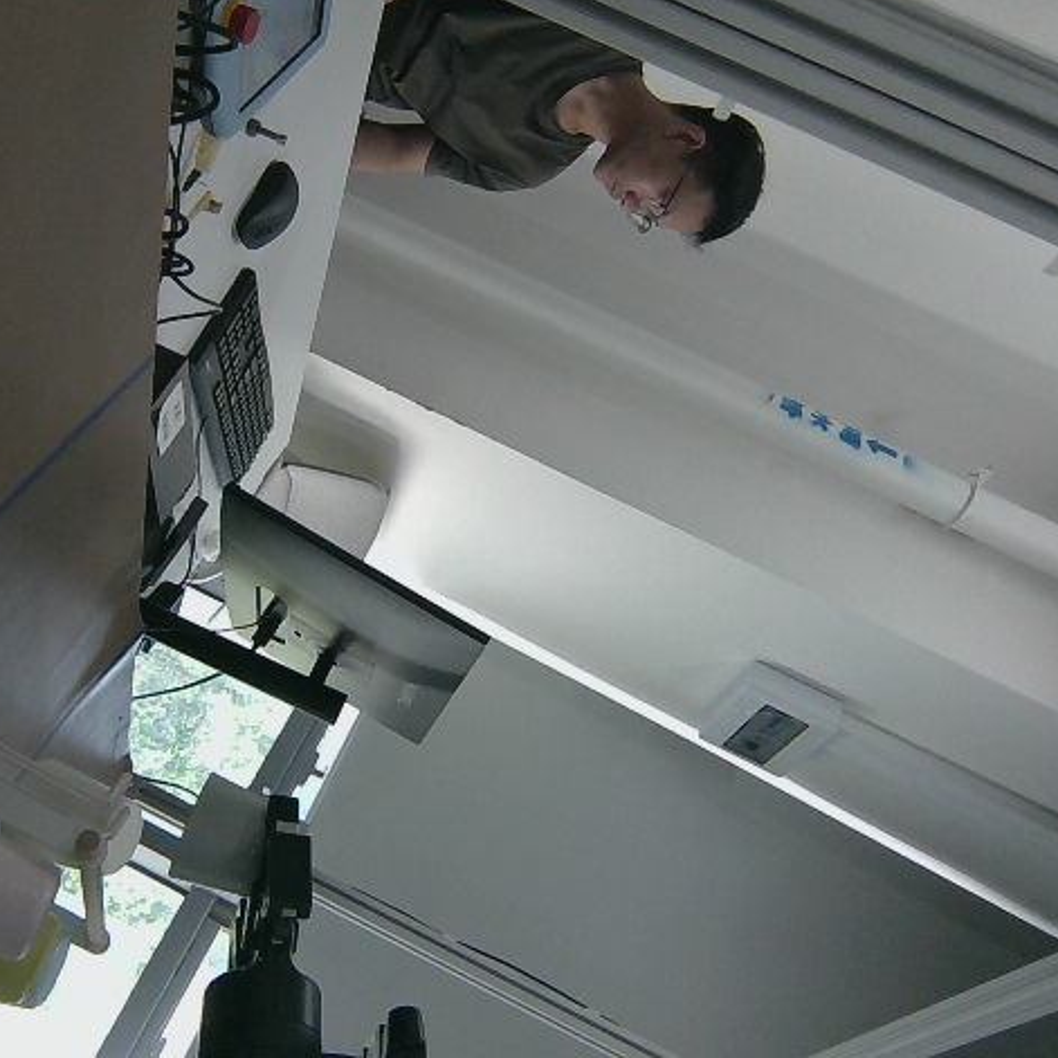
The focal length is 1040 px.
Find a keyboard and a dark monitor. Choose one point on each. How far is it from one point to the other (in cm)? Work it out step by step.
Keyboard: pixel (227, 360), depth ≈ 128.4 cm
Dark monitor: pixel (338, 621), depth ≈ 118.5 cm
Difference in the image plane ≈ 34.2 cm
Depth difference = 128.4 - 118.5 = 9.9 cm
Total distance = √(difference in the image plane² + depth difference²) = √(34.2² + 9.9²) = 35.6 cm
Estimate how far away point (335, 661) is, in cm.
130.4
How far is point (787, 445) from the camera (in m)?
2.51
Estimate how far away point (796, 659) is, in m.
2.52
